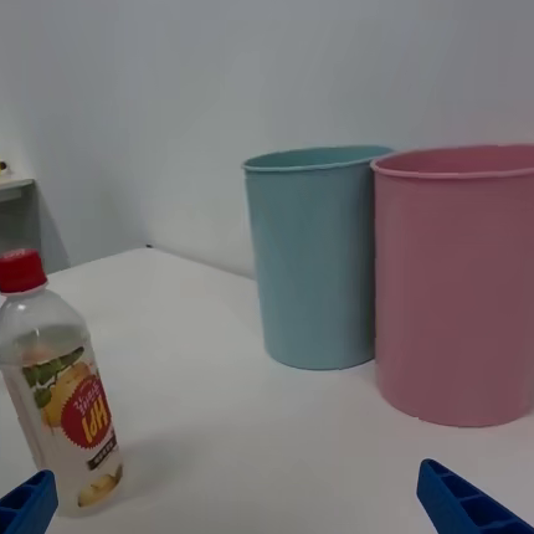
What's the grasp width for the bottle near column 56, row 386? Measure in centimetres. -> 6.3 cm.
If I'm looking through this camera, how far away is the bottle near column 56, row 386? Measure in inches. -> 13.2 in.
